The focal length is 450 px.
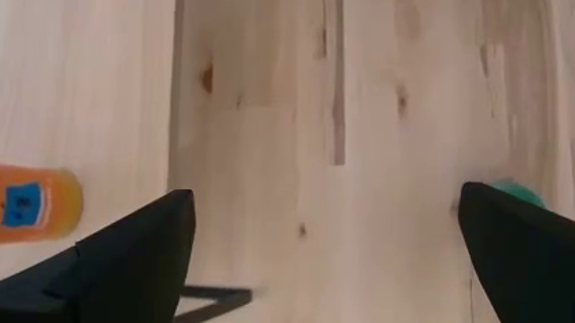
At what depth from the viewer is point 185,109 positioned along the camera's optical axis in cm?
45.2

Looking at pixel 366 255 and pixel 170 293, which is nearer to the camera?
pixel 170 293

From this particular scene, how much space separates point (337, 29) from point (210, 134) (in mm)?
157

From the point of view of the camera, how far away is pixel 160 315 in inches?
3.63

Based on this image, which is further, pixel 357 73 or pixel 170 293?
pixel 357 73

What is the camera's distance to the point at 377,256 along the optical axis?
0.387m

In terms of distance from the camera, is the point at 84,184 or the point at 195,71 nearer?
the point at 84,184

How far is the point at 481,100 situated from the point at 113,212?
0.979 feet

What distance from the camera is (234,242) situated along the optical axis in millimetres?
424

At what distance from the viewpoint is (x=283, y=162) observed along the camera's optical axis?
41.8 cm

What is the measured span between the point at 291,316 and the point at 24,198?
24.1 centimetres

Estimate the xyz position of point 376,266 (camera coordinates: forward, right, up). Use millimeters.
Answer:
(387, 75, -88)

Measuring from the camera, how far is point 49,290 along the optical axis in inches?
2.38

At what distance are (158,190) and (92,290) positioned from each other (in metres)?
0.226

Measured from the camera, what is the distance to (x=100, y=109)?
303 millimetres

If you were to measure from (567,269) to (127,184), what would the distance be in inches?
10.40

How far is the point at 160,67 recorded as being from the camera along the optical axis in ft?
0.963

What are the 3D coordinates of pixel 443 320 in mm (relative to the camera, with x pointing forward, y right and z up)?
(369, 125, -127)

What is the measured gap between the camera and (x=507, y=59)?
1.218ft

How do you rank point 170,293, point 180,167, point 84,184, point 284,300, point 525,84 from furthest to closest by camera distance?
point 180,167
point 284,300
point 525,84
point 84,184
point 170,293

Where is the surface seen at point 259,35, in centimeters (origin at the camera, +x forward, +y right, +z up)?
(43.6, -2.7, 12.4)

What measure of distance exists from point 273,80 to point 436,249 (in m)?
0.209

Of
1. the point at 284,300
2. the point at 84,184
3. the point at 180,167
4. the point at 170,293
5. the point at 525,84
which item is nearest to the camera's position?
the point at 170,293
